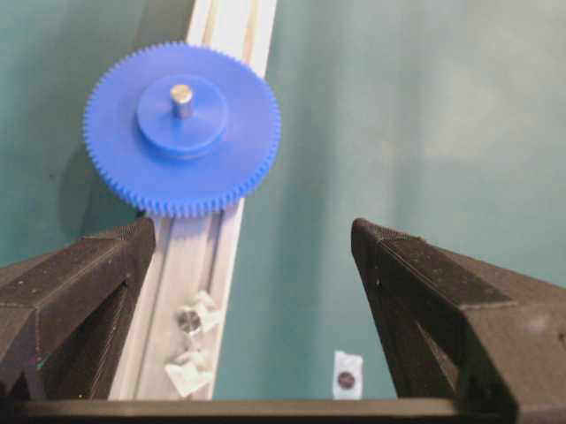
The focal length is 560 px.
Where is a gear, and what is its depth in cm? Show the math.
Location: (181, 119)
Edges: (92, 92), (268, 169)
Apparent size = sqrt((268 - 92)^2 + (169 - 92)^2) = 192 px
Actual size ≈ 12.1 cm
Distance from the camera = focal length * actual size / apparent size = 560 * 12.1 / 192 = 35.3 cm
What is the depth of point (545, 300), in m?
0.10
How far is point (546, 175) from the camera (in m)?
0.42
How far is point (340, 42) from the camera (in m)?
0.47
